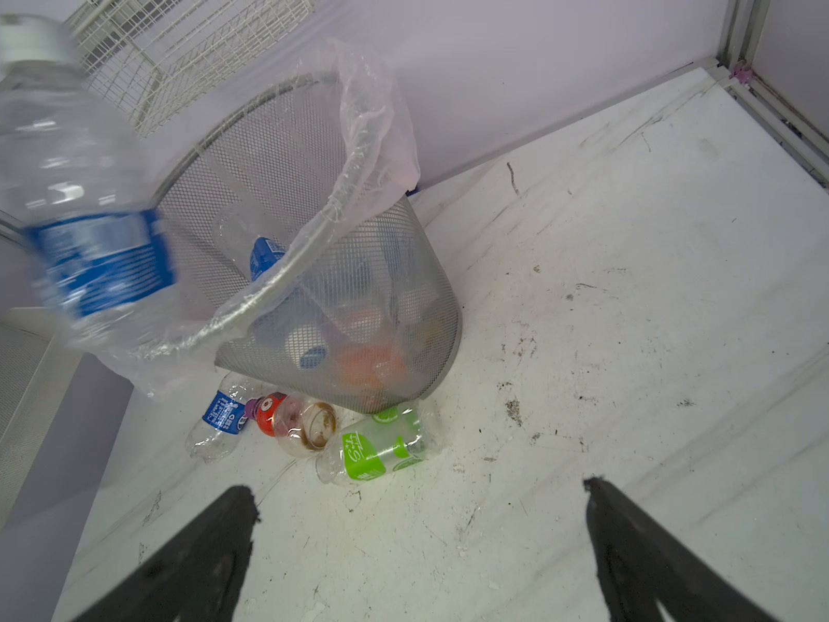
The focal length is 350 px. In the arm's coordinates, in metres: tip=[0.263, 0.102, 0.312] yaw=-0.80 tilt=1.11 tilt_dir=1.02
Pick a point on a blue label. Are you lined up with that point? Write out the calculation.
Blue label: at (104, 253)
Spot straight below the gripper: (562, 531)
Gap right in the picture ≈ -0.179 m
Gap up in the picture ≈ 0.125 m
Picture right, in the arm's axes = (cos(yaw), sin(yaw)) = (cos(-0.80), sin(-0.80)) = (0.697, -0.717)
Picture up, in the arm's axes = (-sin(yaw), cos(yaw)) = (0.717, 0.697)
Move = gap right · picture right + gap up · picture up = -0.179 · (0.697, -0.717) + 0.125 · (0.717, 0.697) = (-0.035, 0.215) m
Goal = tip + move = (0.263, 0.102) + (-0.035, 0.215) = (0.228, 0.317) m
Distance to move = √((-0.035)² + 0.215²) = 0.218 m
Lined up (within 0.02 m)? 0.218 ≥ 0.02, so no
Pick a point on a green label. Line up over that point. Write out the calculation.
Green label: at (363, 465)
Spot straight below the gripper: (562, 531)
Gap right in the picture ≈ -0.178 m
Gap up in the picture ≈ 0.059 m
Picture right, in the arm's axes = (cos(yaw), sin(yaw)) = (cos(-0.80), sin(-0.80)) = (0.697, -0.717)
Picture up, in the arm's axes = (-sin(yaw), cos(yaw)) = (0.717, 0.697)
Move = gap right · picture right + gap up · picture up = -0.178 · (0.697, -0.717) + 0.059 · (0.717, 0.697) = (-0.082, 0.169) m
Goal = tip + move = (0.263, 0.102) + (-0.082, 0.169) = (0.181, 0.271) m
Distance to move = √((-0.082)² + 0.169²) = 0.188 m
Lined up before moving (within 0.02 m)? 0.188 ≥ 0.02, so no
